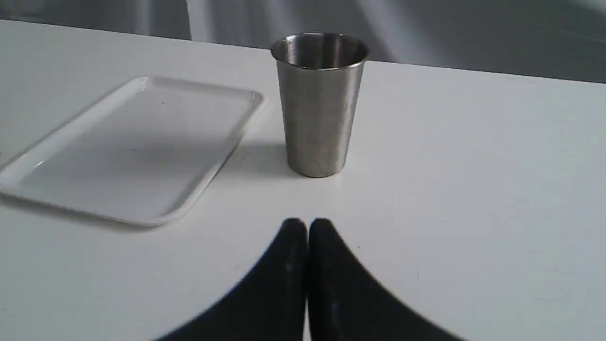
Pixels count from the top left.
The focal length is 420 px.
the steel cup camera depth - 37 centimetres.
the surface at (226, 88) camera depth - 57 centimetres.
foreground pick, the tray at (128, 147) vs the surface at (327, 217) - The surface at (327, 217).
